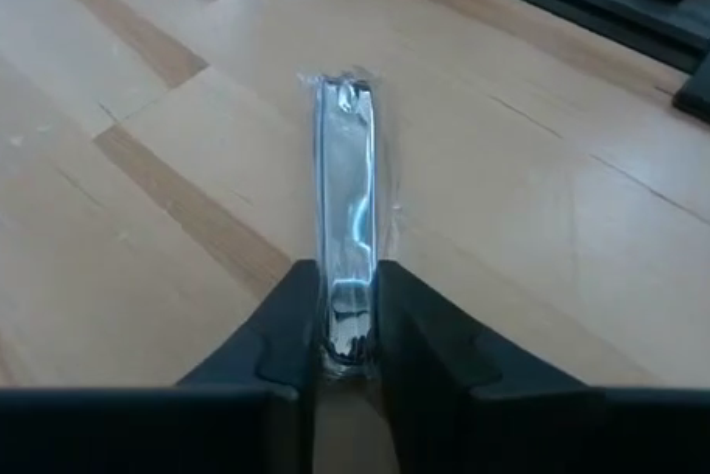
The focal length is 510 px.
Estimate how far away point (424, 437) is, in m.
0.071
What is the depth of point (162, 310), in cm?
9.8
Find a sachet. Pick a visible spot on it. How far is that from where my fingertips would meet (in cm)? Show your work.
Where the fingertips would meet: pixel (352, 286), depth ~ 11.0 cm
Sachet: pixel (347, 232), depth ~ 10.1 cm
Ahead = object depth - fingertip depth = 10.1 - 11.0 = -0.9 cm
Right of the fingertips ~ -0.2 cm
Down from the fingertips ~ -1.2 cm
Straight-line distance = sqrt(ahead**2 + right**2 + down**2) = sqrt((-0.9)**2 + (-0.2)**2 + (-1.2)**2) = 1.5 cm
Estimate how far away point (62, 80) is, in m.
0.133
